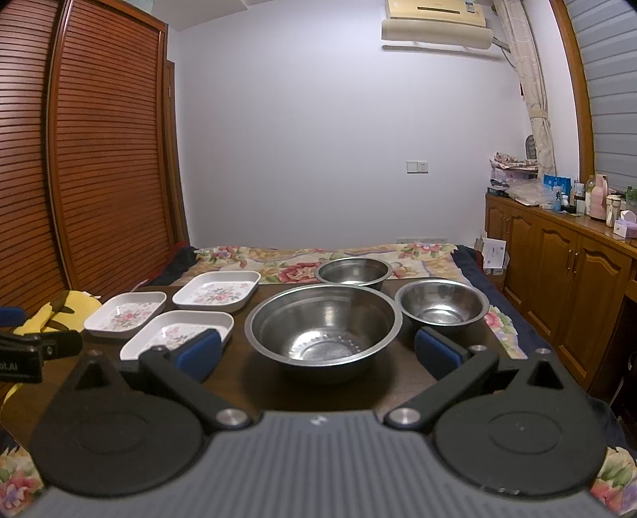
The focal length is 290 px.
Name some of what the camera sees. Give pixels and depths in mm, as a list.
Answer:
- cluttered wooden cabinet (565, 271): 1093 mm
- air conditioner (436, 24): 1532 mm
- big bowl (323, 325): 392 mm

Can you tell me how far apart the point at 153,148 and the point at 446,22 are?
217.4 centimetres

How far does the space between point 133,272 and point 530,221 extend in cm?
212.6

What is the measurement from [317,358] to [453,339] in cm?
17.6

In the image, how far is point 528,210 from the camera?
4.746 feet

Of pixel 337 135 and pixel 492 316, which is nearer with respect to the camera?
pixel 492 316

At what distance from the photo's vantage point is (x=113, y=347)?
0.367m

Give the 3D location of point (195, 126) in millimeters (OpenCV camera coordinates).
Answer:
(-1065, -1154, 2160)

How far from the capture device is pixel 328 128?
2.076 meters

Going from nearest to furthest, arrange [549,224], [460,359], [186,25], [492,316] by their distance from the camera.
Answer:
1. [460,359]
2. [492,316]
3. [549,224]
4. [186,25]

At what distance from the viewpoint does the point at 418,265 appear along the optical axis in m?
1.328

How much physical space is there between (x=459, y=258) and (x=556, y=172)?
1162 millimetres

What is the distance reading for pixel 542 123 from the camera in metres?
1.466

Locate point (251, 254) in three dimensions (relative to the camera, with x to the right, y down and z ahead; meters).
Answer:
(-0.382, -0.043, 1.603)

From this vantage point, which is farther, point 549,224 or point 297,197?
point 297,197

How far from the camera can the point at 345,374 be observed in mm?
275

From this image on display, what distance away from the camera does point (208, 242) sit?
2480mm

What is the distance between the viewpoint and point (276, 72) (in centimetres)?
195.6
